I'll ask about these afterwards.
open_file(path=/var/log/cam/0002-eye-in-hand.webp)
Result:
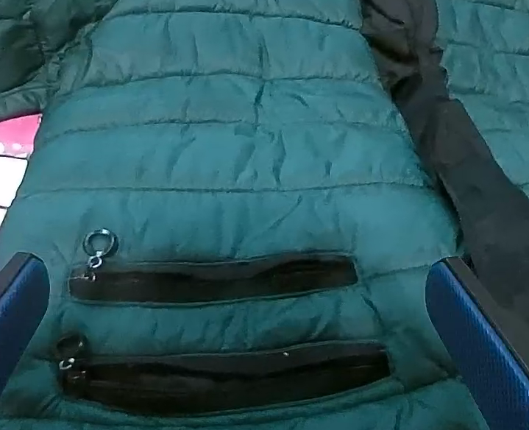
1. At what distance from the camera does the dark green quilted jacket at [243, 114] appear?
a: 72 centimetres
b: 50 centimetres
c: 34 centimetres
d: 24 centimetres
d
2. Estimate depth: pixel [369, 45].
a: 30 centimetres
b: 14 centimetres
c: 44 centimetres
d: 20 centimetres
a
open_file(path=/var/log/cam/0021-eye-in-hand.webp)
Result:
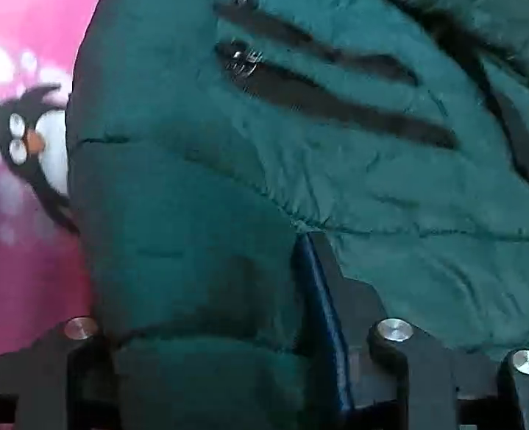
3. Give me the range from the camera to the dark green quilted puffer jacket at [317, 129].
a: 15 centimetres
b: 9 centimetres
a
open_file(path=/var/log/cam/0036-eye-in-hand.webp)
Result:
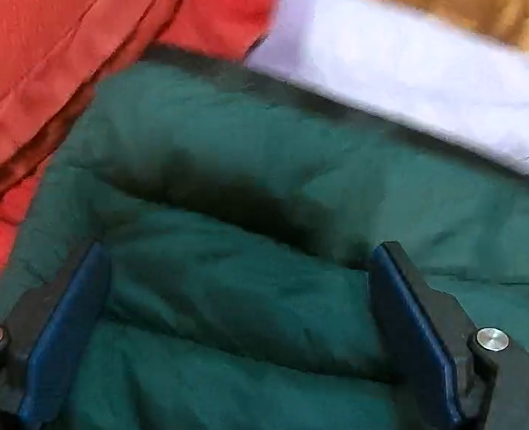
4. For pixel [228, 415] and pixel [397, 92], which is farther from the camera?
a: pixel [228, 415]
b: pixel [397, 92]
b
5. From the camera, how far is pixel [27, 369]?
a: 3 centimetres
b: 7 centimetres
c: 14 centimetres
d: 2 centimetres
b
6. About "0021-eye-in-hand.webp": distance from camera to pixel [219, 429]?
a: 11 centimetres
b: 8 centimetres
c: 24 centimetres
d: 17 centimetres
b
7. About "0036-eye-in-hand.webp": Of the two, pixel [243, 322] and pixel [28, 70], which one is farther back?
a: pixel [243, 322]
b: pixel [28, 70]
b
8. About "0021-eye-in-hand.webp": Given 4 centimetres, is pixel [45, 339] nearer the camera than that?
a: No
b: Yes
a
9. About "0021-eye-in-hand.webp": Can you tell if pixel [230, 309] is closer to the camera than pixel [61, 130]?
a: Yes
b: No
a
